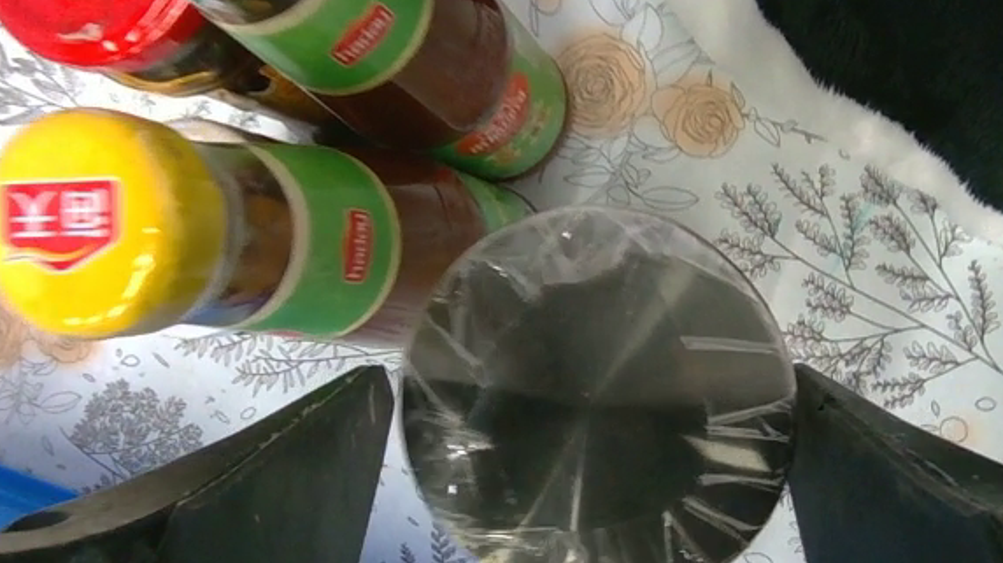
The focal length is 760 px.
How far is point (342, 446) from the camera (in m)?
0.12
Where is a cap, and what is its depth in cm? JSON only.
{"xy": [104, 197], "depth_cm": 10.2}
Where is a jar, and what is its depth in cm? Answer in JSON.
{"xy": [151, 230], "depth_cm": 10.2}
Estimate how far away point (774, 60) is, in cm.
21.6
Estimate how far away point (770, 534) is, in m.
0.27
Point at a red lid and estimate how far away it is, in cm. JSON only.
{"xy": [93, 21], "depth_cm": 16.5}
